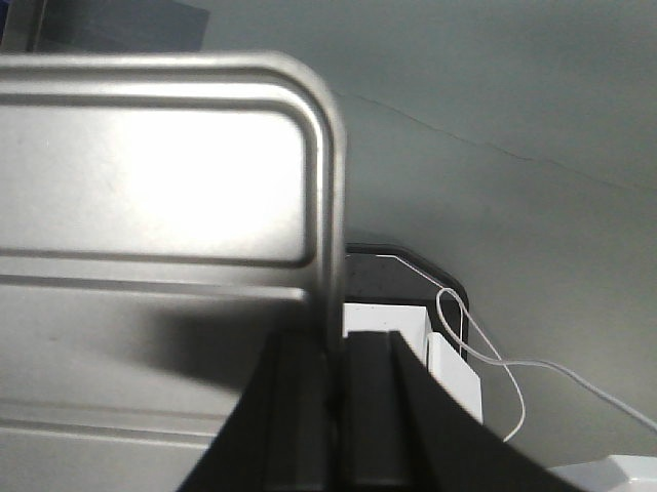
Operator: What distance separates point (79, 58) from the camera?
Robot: About 11.5 centimeters
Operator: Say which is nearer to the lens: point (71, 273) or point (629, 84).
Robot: Point (71, 273)
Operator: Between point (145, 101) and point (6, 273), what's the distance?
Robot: About 6.0 centimeters
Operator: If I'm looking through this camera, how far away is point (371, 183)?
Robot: About 98.4 centimeters
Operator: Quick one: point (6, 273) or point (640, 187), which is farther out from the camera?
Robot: Point (640, 187)
